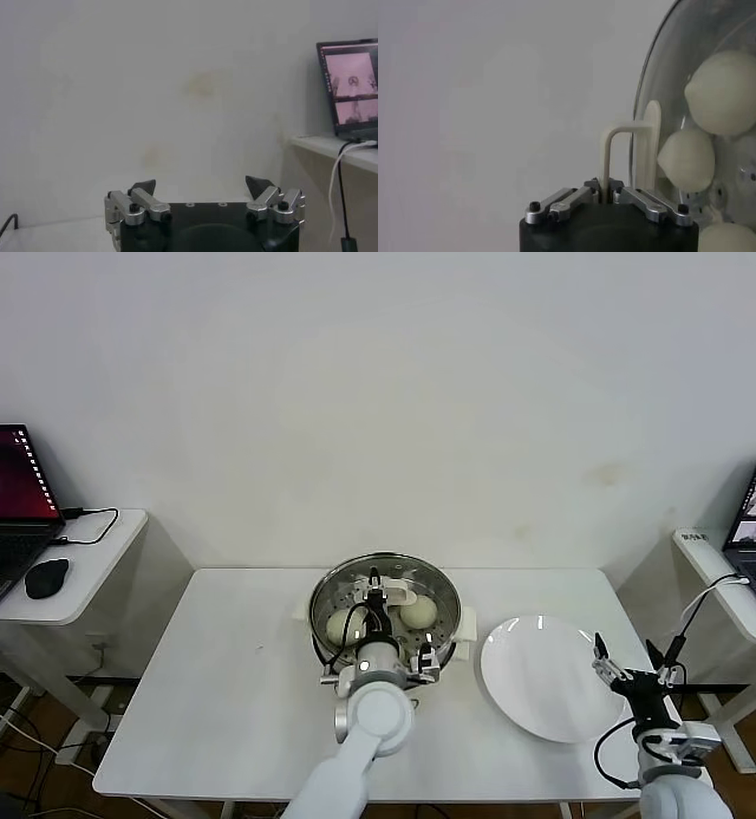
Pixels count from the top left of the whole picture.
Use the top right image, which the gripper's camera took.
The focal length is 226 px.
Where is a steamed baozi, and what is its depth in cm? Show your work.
Pixel: (727, 89)
Edge pixels: (707, 132), (747, 52)
Size in pixels = √((747 − 707)² + (132 − 52)²) = 89 px
True size ≈ 7.4 cm
Distance = focal length × true size ÷ size in pixels = 226 × 7.4 ÷ 89 = 18.8 cm
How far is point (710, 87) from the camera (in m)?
0.188
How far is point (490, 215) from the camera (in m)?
0.474
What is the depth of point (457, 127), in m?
0.435
